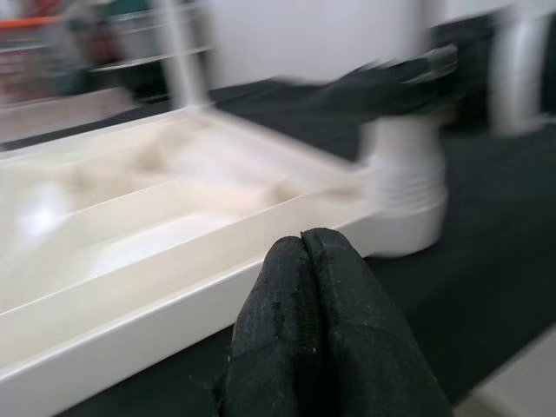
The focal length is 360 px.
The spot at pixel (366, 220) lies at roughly 10.2 inches from the camera.
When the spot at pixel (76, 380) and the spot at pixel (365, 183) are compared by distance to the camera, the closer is the spot at pixel (76, 380).
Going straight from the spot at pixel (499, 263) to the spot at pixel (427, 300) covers 2.8 inches.
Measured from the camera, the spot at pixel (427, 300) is 9.3 inches away.
